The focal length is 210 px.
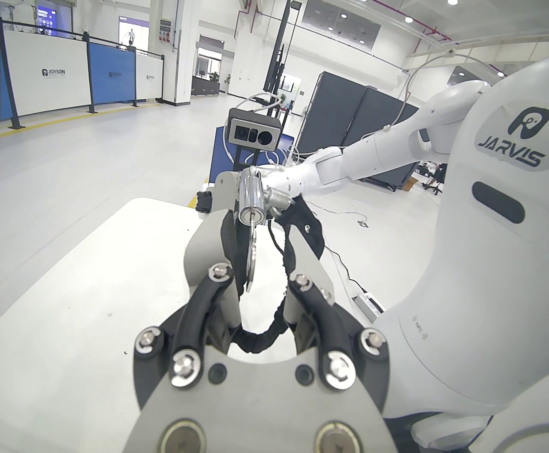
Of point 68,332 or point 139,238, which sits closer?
point 68,332

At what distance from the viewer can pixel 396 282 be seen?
1.76m

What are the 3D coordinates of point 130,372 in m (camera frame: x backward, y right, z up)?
(-0.330, -0.223, -0.243)

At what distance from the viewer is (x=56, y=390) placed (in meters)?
0.28

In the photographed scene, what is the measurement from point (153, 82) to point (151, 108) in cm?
60.0

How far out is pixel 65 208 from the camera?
1458 mm

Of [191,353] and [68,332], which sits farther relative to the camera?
[68,332]

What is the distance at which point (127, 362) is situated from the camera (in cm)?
34.1

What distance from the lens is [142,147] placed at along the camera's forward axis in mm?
2756

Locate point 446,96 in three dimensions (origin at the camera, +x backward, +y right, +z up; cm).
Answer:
(-32.3, 31.5, 22.7)

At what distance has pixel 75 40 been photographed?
2677mm

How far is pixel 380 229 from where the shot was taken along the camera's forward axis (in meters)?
2.56

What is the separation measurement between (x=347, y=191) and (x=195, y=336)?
12.391ft

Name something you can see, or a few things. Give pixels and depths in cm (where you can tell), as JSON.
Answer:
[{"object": "keyhole", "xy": [252, 216], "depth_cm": 13.9}, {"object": "key", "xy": [252, 257]}]

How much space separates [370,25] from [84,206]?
7.93m

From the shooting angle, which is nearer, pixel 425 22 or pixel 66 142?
pixel 66 142

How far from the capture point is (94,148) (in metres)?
2.37

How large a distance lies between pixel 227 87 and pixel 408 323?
309.72 inches
